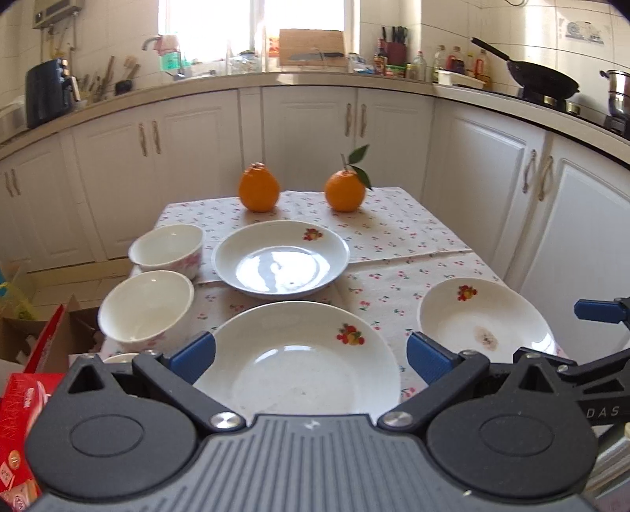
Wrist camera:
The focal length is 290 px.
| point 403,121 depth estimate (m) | 1.13 |
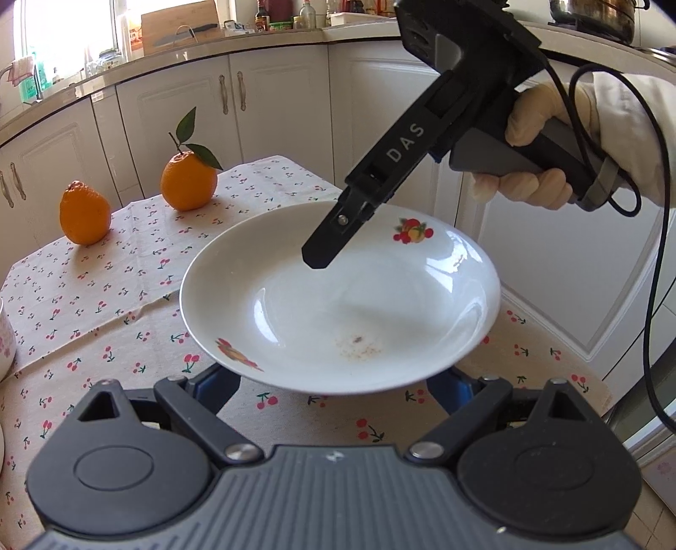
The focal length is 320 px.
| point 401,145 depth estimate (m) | 0.12 |
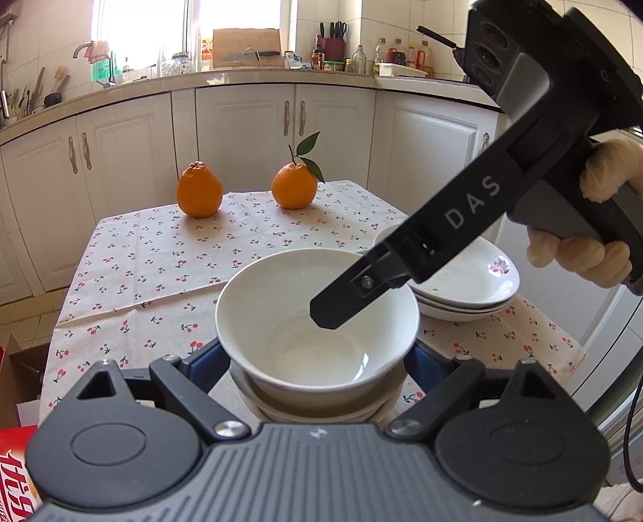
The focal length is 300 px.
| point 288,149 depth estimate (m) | 1.13 |
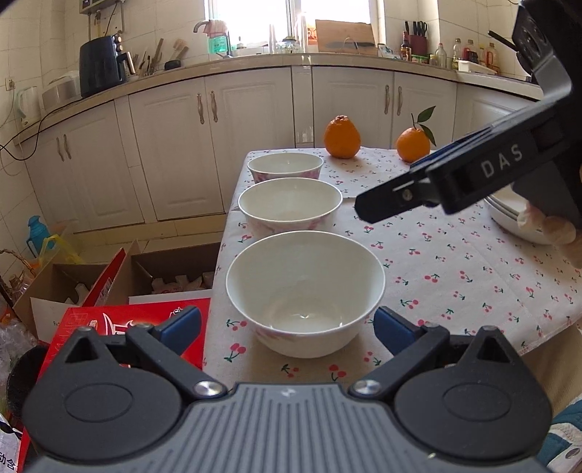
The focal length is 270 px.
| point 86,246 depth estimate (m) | 1.34 |
